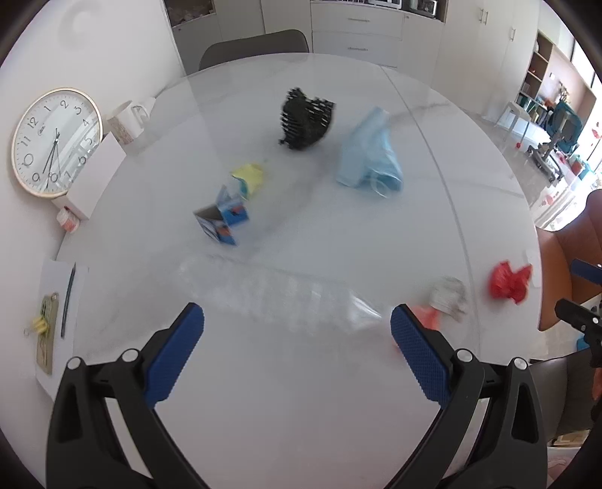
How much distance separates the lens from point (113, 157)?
0.393m

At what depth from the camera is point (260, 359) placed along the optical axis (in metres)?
0.227

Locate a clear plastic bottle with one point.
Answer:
(271, 293)

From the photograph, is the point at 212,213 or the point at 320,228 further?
the point at 320,228

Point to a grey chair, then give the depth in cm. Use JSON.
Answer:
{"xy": [256, 49], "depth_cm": 68.1}

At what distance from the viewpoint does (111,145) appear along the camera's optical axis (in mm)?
373

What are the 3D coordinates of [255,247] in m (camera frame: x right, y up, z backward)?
(-0.051, -0.002, -0.289)

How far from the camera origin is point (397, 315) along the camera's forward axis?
0.103m

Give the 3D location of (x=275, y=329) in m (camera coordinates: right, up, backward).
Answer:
(-0.023, -0.091, -0.241)

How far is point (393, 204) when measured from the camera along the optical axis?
306 millimetres

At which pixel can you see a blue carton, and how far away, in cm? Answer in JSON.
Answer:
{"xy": [222, 222], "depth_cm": 25.8}

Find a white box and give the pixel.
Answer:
(98, 169)

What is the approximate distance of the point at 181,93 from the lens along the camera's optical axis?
572 mm

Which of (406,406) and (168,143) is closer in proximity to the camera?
(406,406)

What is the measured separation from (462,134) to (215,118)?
0.574m

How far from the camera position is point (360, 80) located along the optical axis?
0.510 metres

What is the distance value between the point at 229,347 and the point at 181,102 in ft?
2.194

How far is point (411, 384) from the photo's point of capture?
0.651ft

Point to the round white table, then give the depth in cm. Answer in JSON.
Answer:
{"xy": [301, 406], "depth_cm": 20.0}

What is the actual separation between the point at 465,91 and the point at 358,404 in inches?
108.10

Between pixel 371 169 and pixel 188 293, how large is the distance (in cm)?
28.2

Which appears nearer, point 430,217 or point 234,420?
point 234,420

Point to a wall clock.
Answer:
(56,143)
